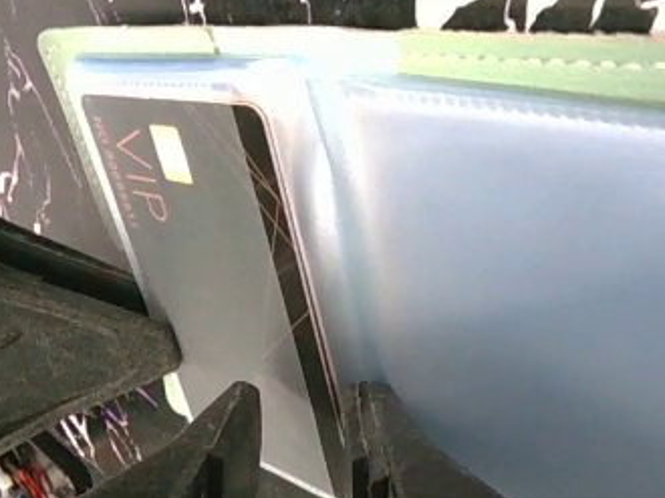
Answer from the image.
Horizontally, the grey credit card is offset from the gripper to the left.
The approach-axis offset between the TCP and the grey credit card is 2.9 cm.
